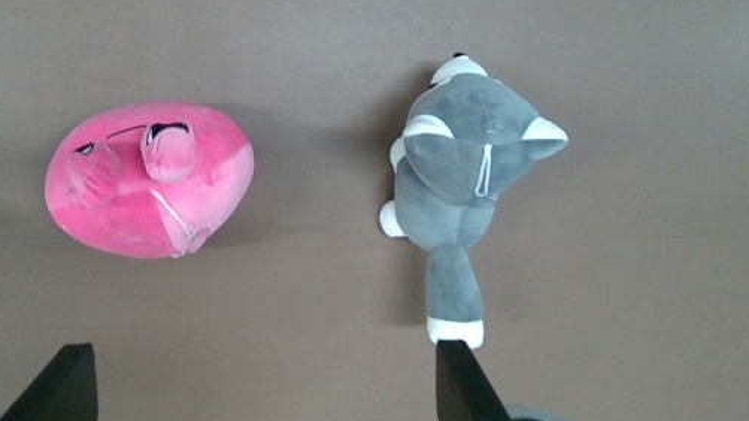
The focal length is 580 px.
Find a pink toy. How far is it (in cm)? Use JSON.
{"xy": [146, 176], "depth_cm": 46.4}
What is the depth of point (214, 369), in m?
0.64
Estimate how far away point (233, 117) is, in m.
0.62
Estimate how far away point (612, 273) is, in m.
0.66
